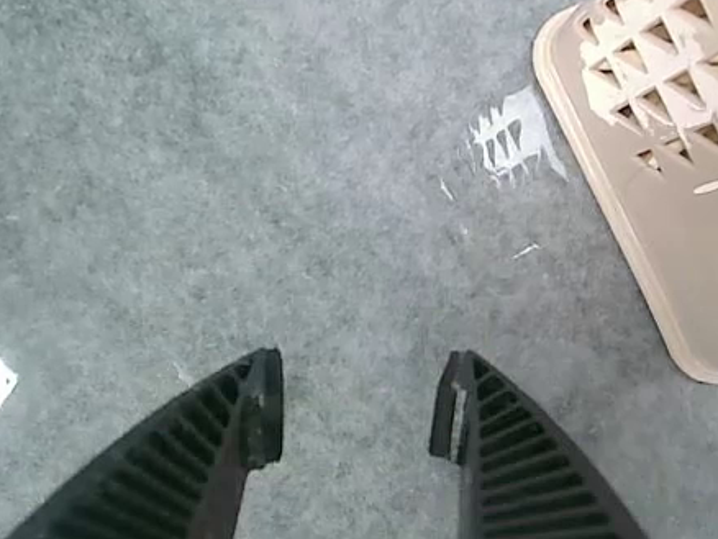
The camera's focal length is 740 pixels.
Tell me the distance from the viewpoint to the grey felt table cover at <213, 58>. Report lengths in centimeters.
Approximately 24.9 centimeters.
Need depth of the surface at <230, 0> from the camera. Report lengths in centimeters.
Approximately 25.1 centimeters.
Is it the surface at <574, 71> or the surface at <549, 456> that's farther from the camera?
The surface at <574, 71>.
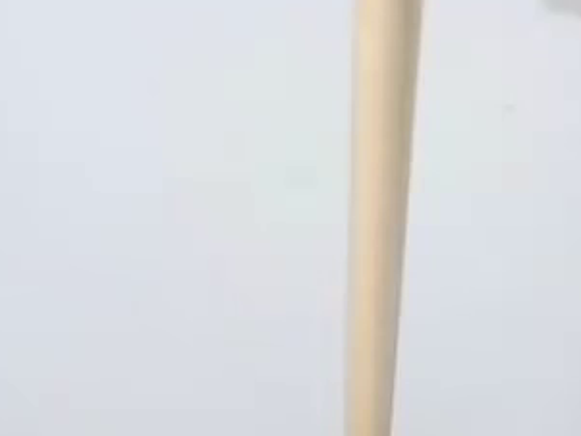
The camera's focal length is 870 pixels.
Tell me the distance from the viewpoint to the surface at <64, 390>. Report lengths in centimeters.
Approximately 54.4 centimeters.
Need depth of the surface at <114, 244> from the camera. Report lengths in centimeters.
Approximately 48.5 centimeters.
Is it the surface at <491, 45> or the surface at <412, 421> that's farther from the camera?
The surface at <412, 421>.
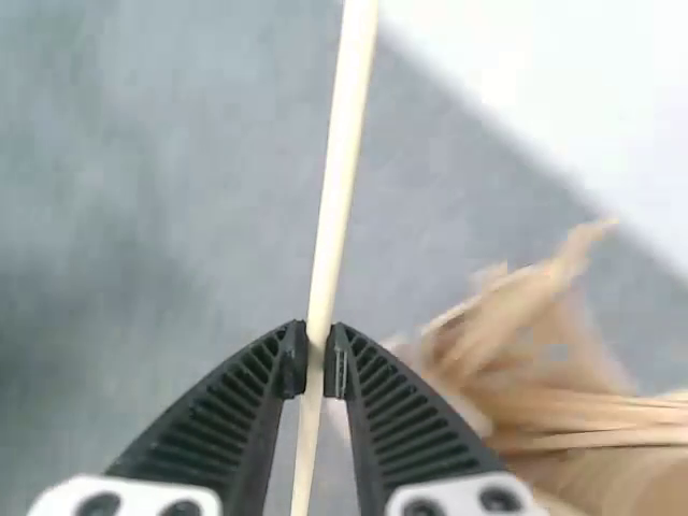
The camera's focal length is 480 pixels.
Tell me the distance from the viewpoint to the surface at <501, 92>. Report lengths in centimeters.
Approximately 40.1 centimeters.
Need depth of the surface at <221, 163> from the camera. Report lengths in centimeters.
Approximately 34.6 centimeters.
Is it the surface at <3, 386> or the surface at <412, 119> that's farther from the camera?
The surface at <412, 119>.
